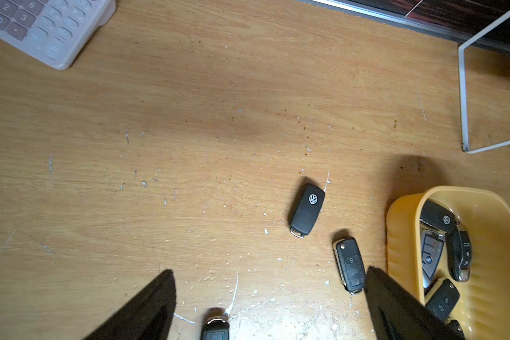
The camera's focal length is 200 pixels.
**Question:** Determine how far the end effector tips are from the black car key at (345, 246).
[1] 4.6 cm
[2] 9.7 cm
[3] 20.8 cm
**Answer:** 3

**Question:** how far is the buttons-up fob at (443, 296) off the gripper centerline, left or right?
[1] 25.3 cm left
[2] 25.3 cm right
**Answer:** 2

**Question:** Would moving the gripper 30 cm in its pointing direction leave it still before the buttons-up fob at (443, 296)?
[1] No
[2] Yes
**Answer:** 1

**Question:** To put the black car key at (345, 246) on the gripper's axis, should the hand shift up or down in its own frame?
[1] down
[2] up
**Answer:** 1

